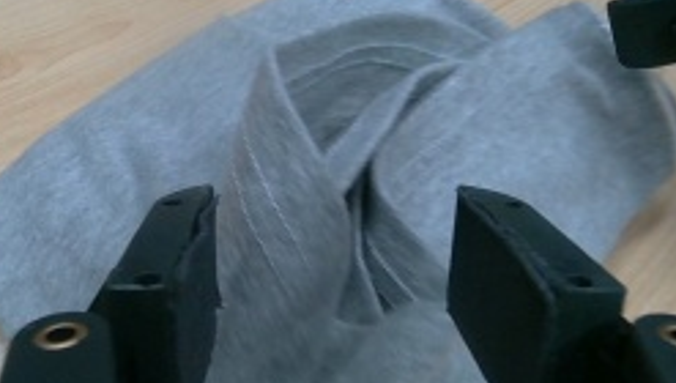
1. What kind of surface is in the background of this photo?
It is a light wooden surface with visible grain.
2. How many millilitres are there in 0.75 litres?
There are 750 millilitres in 0.75 litres.
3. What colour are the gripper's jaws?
The gripper's jaws are black.
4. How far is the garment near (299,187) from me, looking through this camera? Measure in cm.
12.8 centimeters.
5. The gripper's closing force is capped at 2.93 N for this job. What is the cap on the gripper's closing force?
The closing force is capped at 2.93 N.
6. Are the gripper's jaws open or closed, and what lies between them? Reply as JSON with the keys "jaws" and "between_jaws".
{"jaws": "open", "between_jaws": "folded fabric"}
